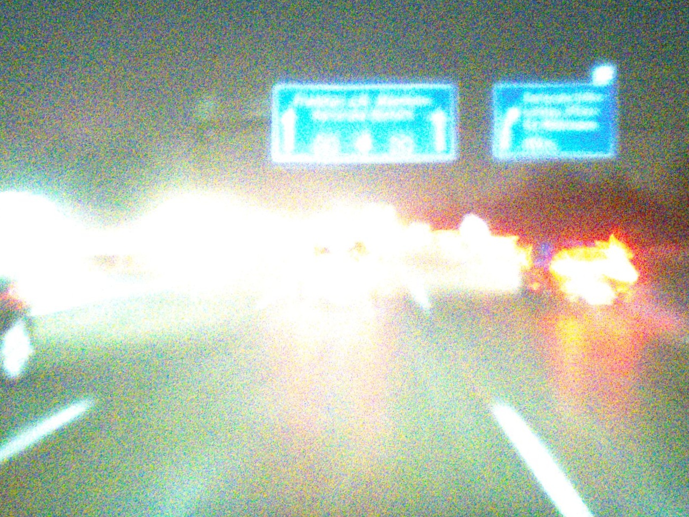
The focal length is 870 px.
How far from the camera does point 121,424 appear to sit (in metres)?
7.10

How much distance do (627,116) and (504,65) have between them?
21.8 ft

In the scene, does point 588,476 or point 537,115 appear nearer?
point 588,476

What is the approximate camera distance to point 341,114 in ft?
143

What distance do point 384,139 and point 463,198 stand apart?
489 centimetres

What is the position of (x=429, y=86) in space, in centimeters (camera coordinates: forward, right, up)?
(4350, 428, 829)

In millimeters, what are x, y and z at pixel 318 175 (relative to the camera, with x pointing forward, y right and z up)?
(43885, -1289, 4002)

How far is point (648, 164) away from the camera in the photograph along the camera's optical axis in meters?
42.7

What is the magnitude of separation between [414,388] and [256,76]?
36.3 meters

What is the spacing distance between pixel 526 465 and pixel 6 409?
462 cm

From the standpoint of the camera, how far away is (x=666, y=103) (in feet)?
139

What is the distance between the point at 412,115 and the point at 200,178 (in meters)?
11.2

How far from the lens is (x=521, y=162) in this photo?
142ft

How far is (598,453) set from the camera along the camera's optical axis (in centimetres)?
620

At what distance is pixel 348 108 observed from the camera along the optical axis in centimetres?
4364

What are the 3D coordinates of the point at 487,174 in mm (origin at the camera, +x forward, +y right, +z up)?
(43568, 7253, 4061)

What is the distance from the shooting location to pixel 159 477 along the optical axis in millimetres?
5708

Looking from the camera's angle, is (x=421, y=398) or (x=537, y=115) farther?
(x=537, y=115)

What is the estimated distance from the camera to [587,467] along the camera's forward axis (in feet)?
19.4

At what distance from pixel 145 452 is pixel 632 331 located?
10158 mm

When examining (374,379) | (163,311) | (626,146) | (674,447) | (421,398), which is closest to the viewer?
(674,447)

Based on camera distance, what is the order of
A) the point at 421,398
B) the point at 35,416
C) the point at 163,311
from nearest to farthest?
the point at 35,416
the point at 421,398
the point at 163,311

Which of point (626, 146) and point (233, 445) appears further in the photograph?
point (626, 146)
